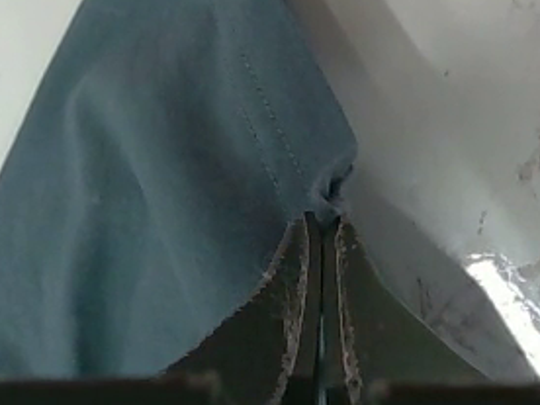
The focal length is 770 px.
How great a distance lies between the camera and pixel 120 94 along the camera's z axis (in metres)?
0.219

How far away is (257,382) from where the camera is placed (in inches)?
3.07

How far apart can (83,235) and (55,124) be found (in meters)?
0.036

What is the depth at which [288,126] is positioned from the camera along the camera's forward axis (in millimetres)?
190

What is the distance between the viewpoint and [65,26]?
9.86 inches

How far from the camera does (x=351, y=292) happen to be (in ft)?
0.347

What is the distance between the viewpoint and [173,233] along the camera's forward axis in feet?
0.695

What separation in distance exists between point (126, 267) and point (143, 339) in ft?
0.074

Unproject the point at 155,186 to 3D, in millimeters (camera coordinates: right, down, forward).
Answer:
(-31, -5, 213)

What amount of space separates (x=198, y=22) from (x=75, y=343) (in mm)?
111

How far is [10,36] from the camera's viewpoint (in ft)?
0.873

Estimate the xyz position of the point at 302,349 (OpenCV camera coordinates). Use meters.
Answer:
(0.004, 0.016, 0.088)

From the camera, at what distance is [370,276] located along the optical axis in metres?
0.113

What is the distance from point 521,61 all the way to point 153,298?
0.418 ft

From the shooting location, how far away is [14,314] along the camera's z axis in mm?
268

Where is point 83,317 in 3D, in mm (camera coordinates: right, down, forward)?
(-58, 36, 249)

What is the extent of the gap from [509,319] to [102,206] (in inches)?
4.86
